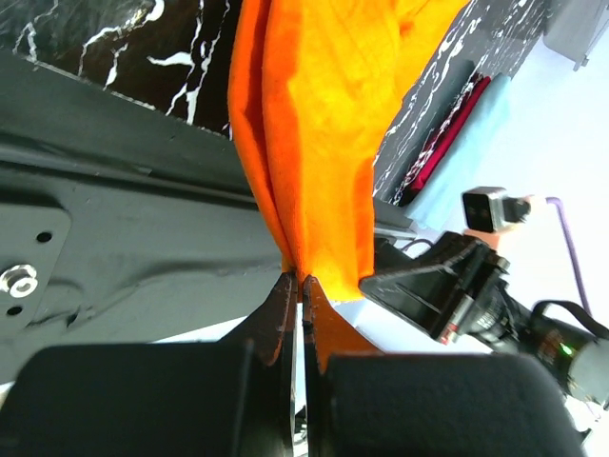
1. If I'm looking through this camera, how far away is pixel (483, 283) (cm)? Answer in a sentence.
It's roughly 33.5 cm from the lens.
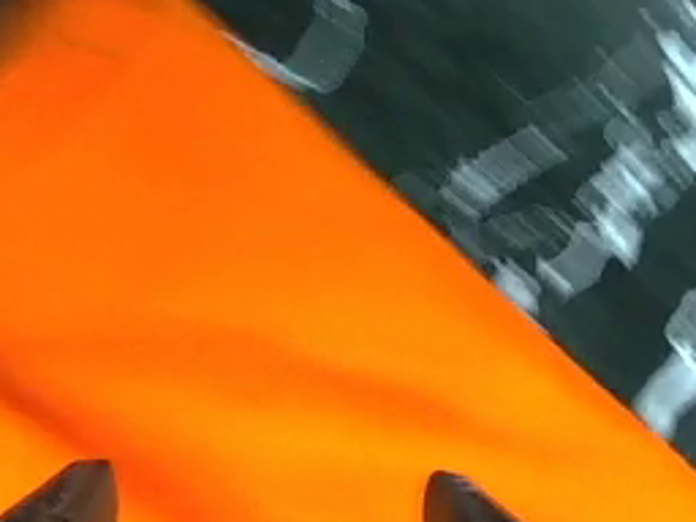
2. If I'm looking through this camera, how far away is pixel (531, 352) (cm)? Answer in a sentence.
It's roughly 26.6 cm from the lens.
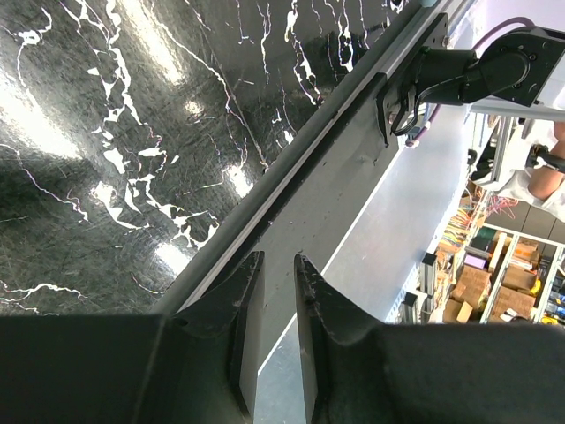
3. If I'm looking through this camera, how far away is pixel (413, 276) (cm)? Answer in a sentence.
It's roughly 75.3 cm from the lens.
